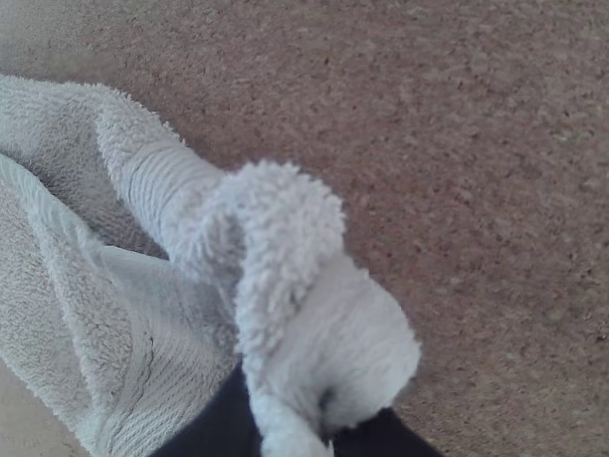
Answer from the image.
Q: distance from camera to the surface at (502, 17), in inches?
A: about 3.2 in
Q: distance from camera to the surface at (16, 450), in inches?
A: about 8.3 in
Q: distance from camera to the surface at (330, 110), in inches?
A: about 4.0 in
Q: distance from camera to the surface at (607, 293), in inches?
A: about 3.0 in
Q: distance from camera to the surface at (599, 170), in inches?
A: about 3.0 in
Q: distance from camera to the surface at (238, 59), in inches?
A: about 4.4 in
